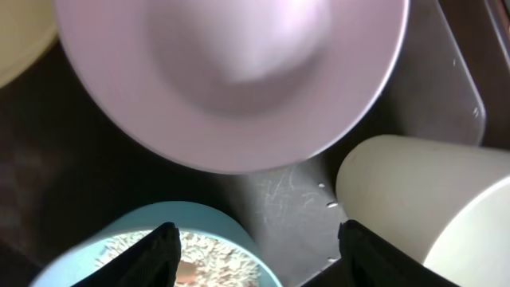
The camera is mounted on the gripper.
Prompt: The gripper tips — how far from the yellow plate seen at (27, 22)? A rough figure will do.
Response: around 14 cm

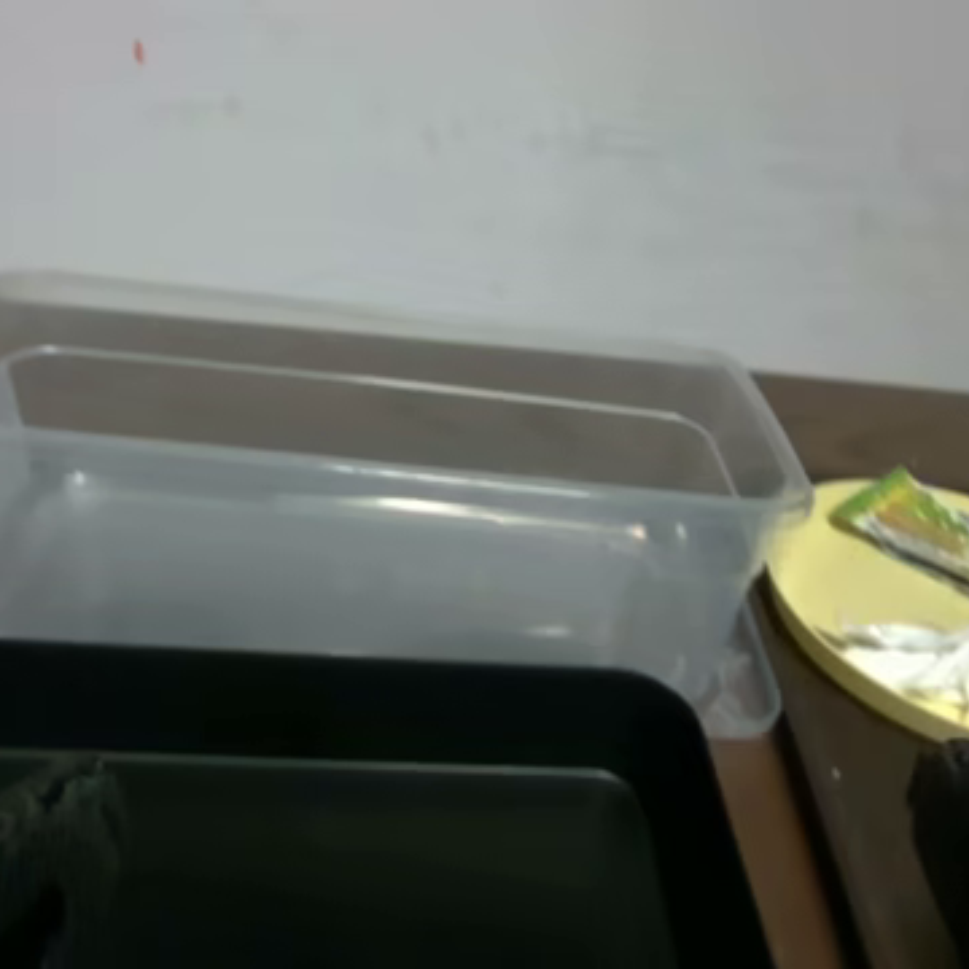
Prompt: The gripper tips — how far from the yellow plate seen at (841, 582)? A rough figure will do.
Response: around 36 cm

